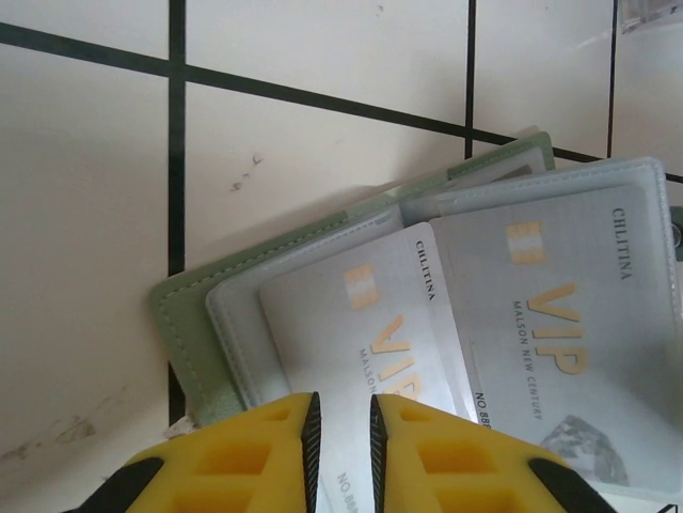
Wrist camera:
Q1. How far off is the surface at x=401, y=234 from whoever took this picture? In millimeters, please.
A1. 122 mm

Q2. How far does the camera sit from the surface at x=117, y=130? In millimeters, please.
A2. 93 mm

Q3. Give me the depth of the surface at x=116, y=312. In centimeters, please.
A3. 9.4 cm

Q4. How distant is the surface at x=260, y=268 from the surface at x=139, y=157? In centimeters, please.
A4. 3.8 cm

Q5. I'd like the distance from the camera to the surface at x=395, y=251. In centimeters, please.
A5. 12.0 cm

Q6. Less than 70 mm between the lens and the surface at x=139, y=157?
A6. no

